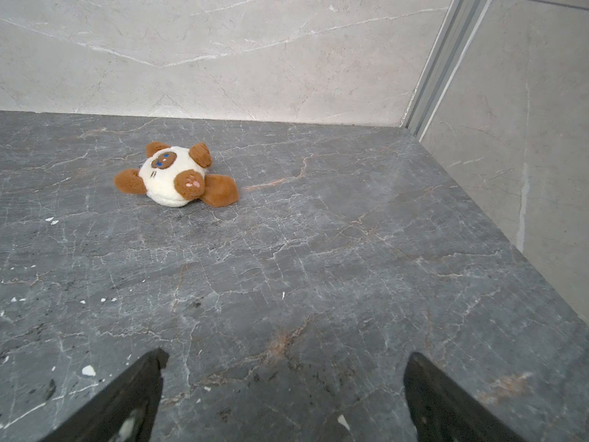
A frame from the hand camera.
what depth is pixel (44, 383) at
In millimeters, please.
Roughly 143 mm

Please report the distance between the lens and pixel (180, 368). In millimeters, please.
Roughly 156 mm

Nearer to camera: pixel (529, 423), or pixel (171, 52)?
Pixel (529, 423)

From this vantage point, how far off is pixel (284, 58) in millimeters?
Roughly 376 mm

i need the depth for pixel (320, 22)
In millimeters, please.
Roughly 358 mm

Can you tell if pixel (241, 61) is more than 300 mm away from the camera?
Yes

